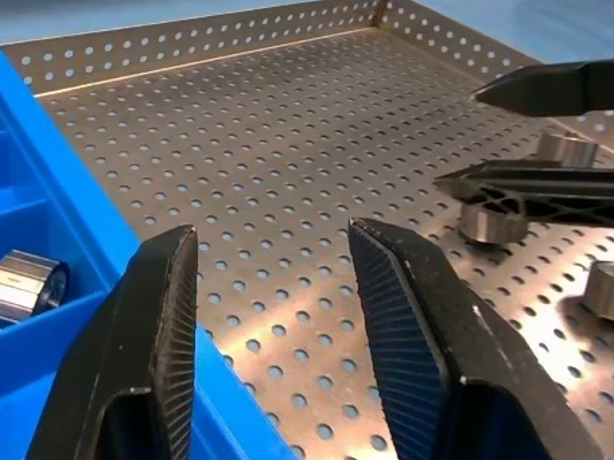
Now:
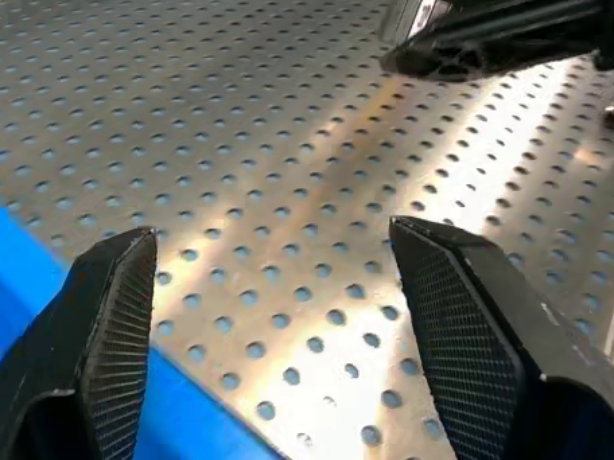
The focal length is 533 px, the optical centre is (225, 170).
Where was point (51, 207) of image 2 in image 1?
hidden
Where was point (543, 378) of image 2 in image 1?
on the gripper
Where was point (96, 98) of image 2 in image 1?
[234, 184]
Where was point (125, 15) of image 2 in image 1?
[269, 109]
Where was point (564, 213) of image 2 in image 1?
out of view
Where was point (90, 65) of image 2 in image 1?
[233, 151]
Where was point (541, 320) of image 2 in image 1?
on the gripper
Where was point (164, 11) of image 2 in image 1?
[304, 112]
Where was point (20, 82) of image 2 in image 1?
[172, 155]
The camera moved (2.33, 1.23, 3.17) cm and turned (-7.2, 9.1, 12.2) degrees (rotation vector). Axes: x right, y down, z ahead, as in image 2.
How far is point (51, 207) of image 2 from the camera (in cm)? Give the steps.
In image 1: hidden, so can't triangulate
Depth: about 23.6 cm
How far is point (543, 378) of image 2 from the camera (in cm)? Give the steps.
In image 1: it moves with the camera, so can't triangulate
Depth: about 6.0 cm
